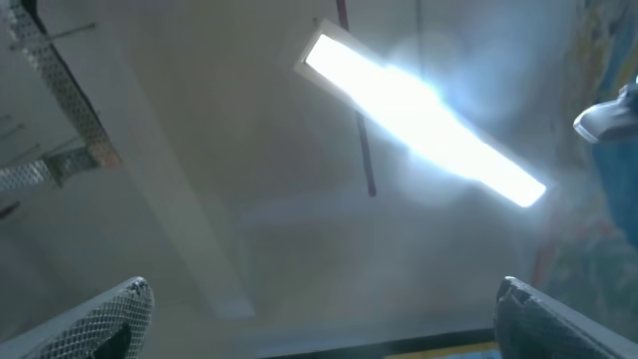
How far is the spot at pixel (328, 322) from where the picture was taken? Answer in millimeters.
1946 millimeters
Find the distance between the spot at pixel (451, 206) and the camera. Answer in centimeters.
152.8 centimeters
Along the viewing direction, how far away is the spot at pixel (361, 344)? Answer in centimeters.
203.9 centimeters
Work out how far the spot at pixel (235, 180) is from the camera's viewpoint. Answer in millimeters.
1476 millimeters
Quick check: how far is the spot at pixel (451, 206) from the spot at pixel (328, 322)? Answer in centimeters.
101.7 centimeters
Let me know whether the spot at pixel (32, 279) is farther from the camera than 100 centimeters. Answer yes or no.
yes
